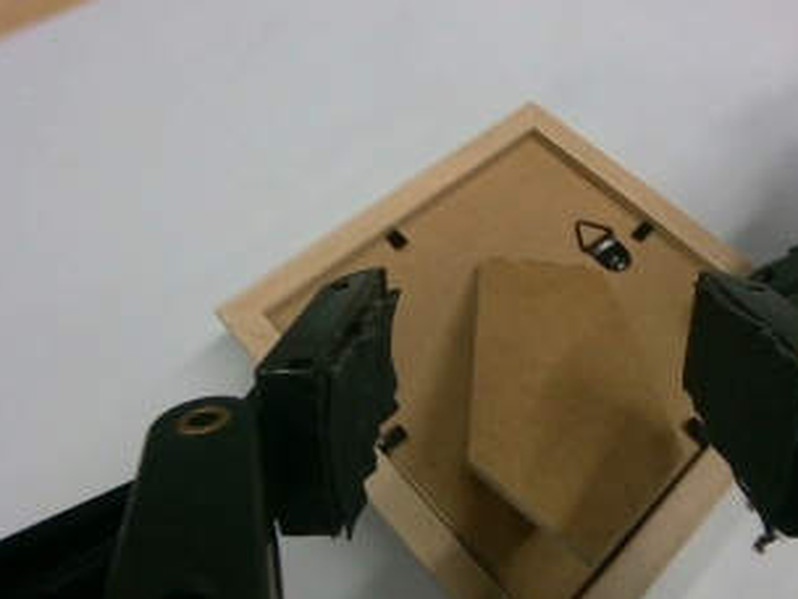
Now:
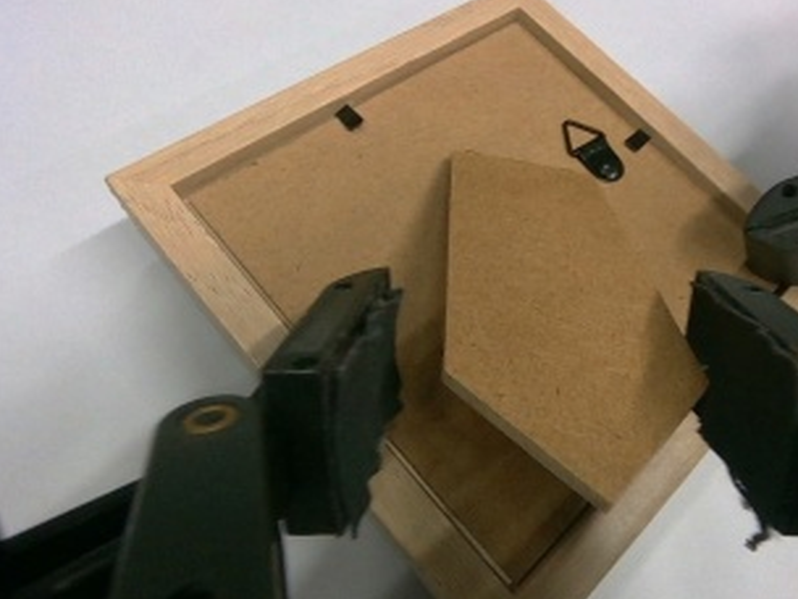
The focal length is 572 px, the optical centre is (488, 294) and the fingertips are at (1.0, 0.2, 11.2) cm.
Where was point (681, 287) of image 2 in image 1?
[672, 368]
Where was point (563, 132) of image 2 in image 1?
[575, 232]
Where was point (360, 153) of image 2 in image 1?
[406, 269]
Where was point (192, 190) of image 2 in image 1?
[278, 313]
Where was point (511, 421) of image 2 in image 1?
[518, 497]
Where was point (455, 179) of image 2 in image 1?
[482, 287]
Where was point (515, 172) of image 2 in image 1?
[533, 274]
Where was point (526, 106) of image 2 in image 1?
[543, 212]
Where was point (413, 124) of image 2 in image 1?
[448, 240]
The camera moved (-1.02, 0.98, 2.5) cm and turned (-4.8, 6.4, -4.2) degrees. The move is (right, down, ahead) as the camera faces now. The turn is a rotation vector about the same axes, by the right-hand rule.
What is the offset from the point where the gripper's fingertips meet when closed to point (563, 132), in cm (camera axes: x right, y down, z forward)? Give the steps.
In image 1: (575, 232)
Lens distortion: small
Without the rotation = (575, 232) rotated by (4.8, -6.4, 4.2) degrees = (517, 188)
Shift in y = 188 - 132 = 56 px
Pixels from centre = 188 - 294 = -106 px
Depth = (focal length * move down - pixels from centre * move ahead) / shift = (572 * 0.98 - (-106) * 2.5) / 56 = (560.56 - (-265)) / 56 = 825.56 / 56 = 14.7 cm
Right of the camera = (x - centre x) * depth / focal length = (563 - 488) * 14.7 / 572 = 1.9 cm
Down from the camera = (y - centre y) * depth / focal length = (132 - 294) * 14.7 / 572 = -4.2 cm
From the fingertips = (right, down, depth) - fingertips = (1.9, -4.2, 14.7) - (1.0, 0.2, 11.2) = (0.9, -4.4, 3.5) cm
Between the fingers? no
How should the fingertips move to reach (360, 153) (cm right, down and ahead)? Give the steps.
In image 1: (406, 269)
Lens distortion: small
Without the rotation = (406, 269) rotated by (4.8, -6.4, 4.2) degrees = (342, 211)
Shift in y = 211 - 153 = 58 px
Pixels from centre = 211 - 294 = -83 px
Depth = (focal length * move down - pixels from centre * move ahead) / shift = (572 * 0.98 - (-83) * 2.5) / 58 = (560.56 - (-207.5)) / 58 = 768.06 / 58 = 13.2 cm
Right of the camera = (x - centre x) * depth / focal length = (360 - 488) * 13.2 / 572 = -3.0 cm
Down from the camera = (y - centre y) * depth / focal length = (153 - 294) * 13.2 / 572 = -3.3 cm
From the fingertips = (right, down, depth) - fingertips = (-3.0, -3.3, 13.2) - (1.0, 0.2, 11.2) = (-4.0, -3.5, 2.0) cm
Between the fingers? no
